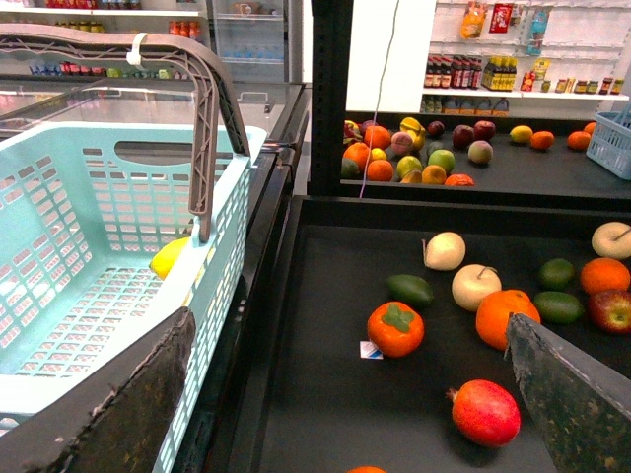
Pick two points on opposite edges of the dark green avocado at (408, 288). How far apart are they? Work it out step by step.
True size: about 9.1 cm
Endpoints: (387, 279), (433, 300)
Size in pixels = sqrt((433 - 387)^2 + (300 - 279)^2) = 51 px
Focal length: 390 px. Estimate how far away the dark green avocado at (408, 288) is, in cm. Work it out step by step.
Depth = focal length * true size / size in pixels = 390 * 9.1 / 51 = 69.6 cm
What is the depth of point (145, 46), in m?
0.250
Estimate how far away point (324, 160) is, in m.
0.900
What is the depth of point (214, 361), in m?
0.415
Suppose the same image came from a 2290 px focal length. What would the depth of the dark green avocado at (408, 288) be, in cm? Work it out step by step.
Depth = focal length * true size / size in pixels = 2290 * 9.1 / 51 = 408.6 cm
